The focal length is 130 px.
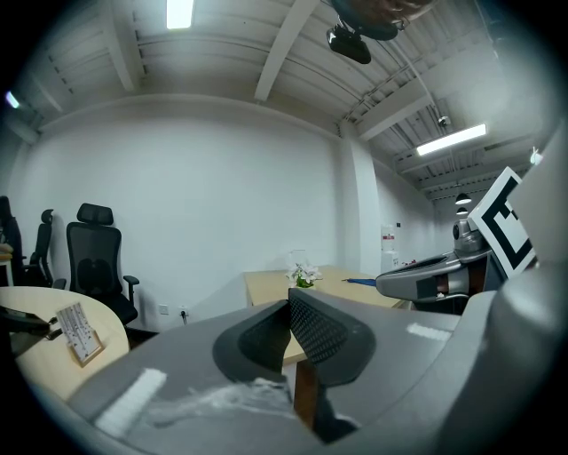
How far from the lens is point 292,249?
1.366 m

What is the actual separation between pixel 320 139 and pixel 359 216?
1198 mm

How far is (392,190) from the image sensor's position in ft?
8.041

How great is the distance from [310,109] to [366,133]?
923 mm

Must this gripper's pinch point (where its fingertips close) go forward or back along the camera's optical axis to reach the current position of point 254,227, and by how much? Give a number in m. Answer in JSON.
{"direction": "forward", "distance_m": 1.117}

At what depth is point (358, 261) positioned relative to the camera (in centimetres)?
146.3

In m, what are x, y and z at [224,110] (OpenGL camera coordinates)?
(-0.680, 1.285, -1.182)

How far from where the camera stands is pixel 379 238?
5.400 ft

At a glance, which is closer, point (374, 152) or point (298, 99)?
point (298, 99)

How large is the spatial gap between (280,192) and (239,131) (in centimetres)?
81.1

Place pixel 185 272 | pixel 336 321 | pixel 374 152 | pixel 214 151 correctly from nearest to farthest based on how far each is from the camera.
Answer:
pixel 336 321 → pixel 185 272 → pixel 214 151 → pixel 374 152

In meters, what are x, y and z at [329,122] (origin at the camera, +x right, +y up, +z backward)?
(0.687, 1.542, -1.701)

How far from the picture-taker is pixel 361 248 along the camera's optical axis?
4.830 ft

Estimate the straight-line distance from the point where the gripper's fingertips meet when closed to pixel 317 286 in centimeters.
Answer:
83.7

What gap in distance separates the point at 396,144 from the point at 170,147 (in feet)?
12.107

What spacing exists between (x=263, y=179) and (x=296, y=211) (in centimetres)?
49.2

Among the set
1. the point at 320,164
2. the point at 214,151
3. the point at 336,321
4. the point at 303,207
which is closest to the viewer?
the point at 336,321

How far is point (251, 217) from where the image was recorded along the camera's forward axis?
1226mm

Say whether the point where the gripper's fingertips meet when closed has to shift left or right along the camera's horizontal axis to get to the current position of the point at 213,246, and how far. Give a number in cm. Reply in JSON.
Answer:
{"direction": "left", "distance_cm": 62.1}

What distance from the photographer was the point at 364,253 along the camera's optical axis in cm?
148.5

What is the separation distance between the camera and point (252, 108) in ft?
4.203

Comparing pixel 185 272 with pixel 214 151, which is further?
pixel 214 151

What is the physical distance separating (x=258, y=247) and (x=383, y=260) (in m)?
1.913

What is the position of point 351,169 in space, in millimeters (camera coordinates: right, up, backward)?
(908, 730, -1628)

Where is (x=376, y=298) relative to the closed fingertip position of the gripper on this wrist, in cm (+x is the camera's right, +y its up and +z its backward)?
(48.3, -34.7, -46.6)

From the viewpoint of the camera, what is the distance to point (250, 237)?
3.960 ft

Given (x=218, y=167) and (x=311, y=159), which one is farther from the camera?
(x=311, y=159)
